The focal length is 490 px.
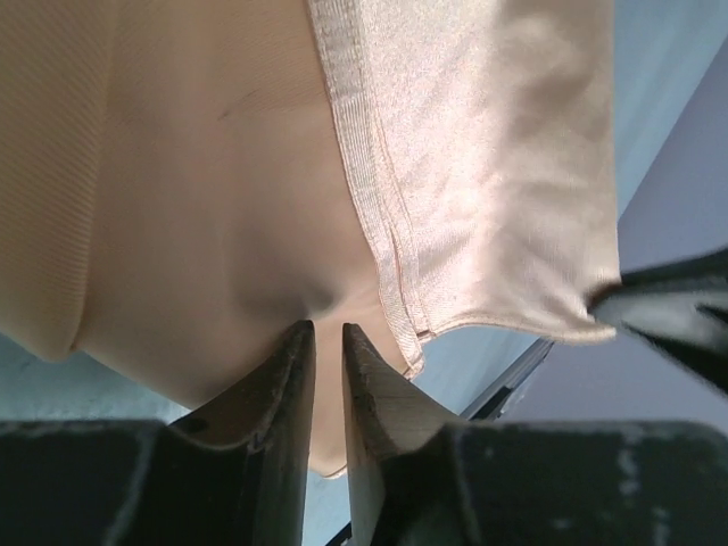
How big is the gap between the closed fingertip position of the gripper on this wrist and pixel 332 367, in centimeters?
3.4

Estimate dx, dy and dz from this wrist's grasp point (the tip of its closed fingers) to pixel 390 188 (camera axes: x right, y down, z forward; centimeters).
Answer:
(2.1, -4.4, 0.3)

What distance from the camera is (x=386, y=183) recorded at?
148 mm

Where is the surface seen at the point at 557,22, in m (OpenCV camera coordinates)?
(0.060, -0.079, 0.157)

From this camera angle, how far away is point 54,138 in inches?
2.61

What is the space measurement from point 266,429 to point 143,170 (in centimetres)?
5.0

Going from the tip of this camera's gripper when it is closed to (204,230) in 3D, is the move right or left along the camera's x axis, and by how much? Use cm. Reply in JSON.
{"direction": "left", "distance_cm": 2.1}

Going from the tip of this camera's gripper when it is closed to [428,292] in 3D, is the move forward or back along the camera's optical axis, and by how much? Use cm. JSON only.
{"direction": "forward", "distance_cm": 5.9}

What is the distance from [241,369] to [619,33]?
0.242 metres

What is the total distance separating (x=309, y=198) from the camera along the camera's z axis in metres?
0.127

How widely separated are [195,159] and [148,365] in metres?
0.045

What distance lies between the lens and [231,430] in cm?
6.9

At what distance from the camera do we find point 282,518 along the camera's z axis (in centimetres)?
7.6

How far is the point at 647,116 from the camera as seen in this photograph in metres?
0.425

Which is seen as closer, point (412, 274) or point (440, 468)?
point (440, 468)

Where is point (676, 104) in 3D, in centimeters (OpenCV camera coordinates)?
(30.5, -16.6, 50.1)

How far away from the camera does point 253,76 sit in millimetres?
97

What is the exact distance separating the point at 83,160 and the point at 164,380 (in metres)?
0.055

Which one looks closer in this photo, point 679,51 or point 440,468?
point 440,468

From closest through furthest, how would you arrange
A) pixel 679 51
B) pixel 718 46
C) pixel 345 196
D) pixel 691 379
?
pixel 345 196 → pixel 679 51 → pixel 718 46 → pixel 691 379

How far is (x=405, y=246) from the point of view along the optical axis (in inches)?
6.93

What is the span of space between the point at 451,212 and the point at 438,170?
0.024m

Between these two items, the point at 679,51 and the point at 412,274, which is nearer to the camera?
the point at 412,274

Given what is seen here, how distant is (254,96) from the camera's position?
0.100 meters

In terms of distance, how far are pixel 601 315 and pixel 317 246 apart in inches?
4.79

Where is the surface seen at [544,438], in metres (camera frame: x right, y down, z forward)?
(0.012, 0.011, 0.034)

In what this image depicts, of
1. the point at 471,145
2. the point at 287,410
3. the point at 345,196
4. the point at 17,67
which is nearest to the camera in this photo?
the point at 17,67
